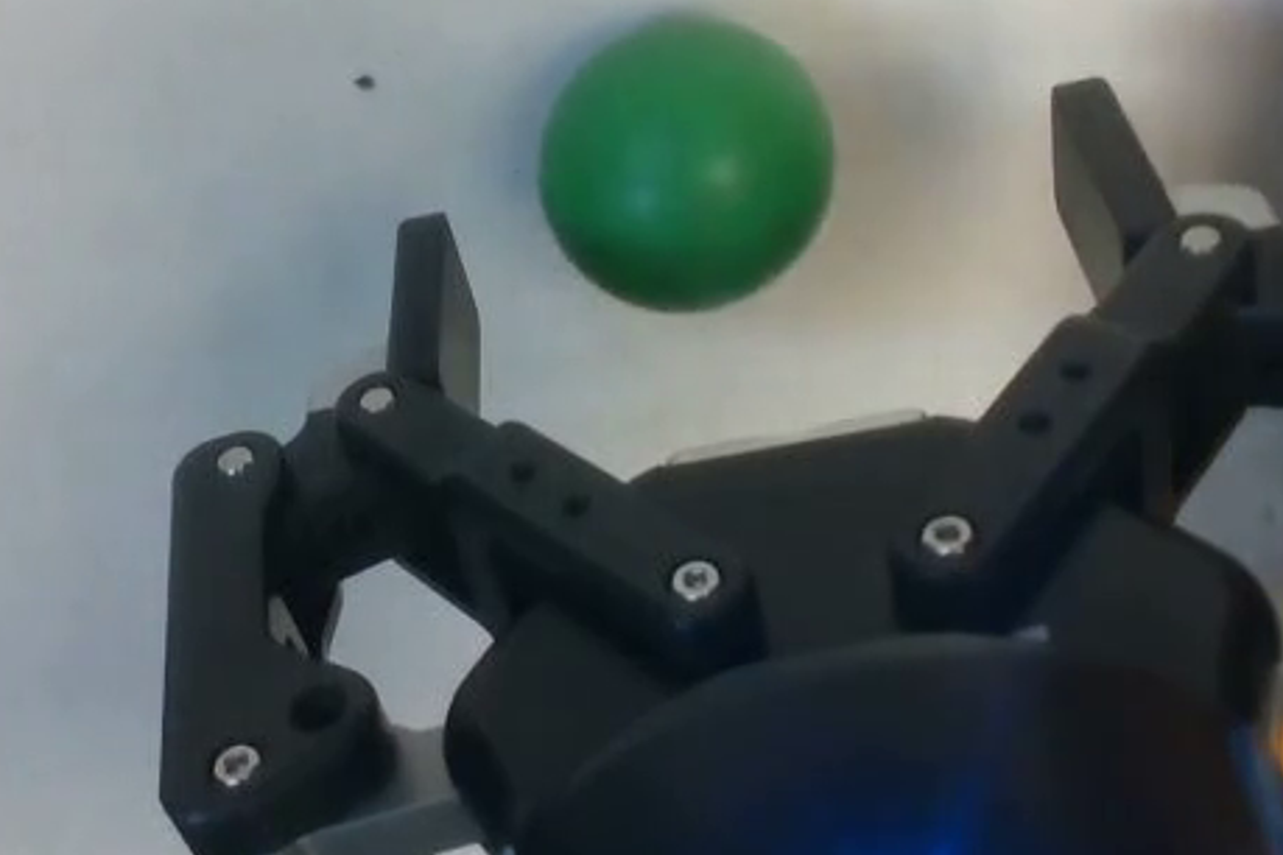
the green ball at pixel (x=683, y=157) est. width (m):
0.044
sensor-to-green ball at pixel (x=683, y=157) distance (m):
0.236
